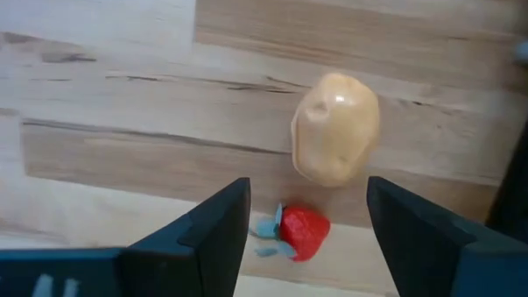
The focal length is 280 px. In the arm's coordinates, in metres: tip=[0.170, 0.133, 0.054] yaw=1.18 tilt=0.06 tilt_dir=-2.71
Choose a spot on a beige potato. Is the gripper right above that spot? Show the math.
Beige potato: at (335, 122)
Going straight down, the gripper lands at: (307, 153)
Error right in the picture ~ 0.012 m
Error up in the picture ~ 0.017 m
Picture right, in the arm's axes = (cos(yaw), sin(yaw)) = (cos(1.18), sin(1.18)) = (0.381, 0.925)
Picture up, in the arm's axes = (-sin(yaw), cos(yaw)) = (-0.925, 0.381)
Move = error right * picture right + error up * picture up = 0.012 * (0.381, 0.925) + 0.017 * (-0.925, 0.381) = (-0.011, 0.018) m
Goal = tip + move = (0.170, 0.133) + (-0.011, 0.018) = (0.159, 0.151) m
Length of the move = sqrt((-0.011)**2 + 0.018**2) = 0.021 m
Lined up (within 0.02 m)? 0.021 >= 0.02, so no
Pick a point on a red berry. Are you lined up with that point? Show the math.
Red berry: at (304, 226)
Going straight down, the gripper lands at: (307, 153)
Error right in the picture ~ -0.001 m
Error up in the picture ~ -0.047 m
Picture right, in the arm's axes = (cos(yaw), sin(yaw)) = (cos(1.18), sin(1.18)) = (0.381, 0.925)
Picture up, in the arm's axes = (-sin(yaw), cos(yaw)) = (-0.925, 0.381)
Move = error right * picture right + error up * picture up = -0.001 * (0.381, 0.925) + (-0.047) * (-0.925, 0.381) = (0.043, -0.019) m
Goal = tip + move = (0.170, 0.133) + (0.043, -0.019) = (0.213, 0.114) m
Length of the move = sqrt(0.043**2 + (-0.019)**2) = 0.047 m
Lined up (within 0.02 m)? 0.047 >= 0.02, so no
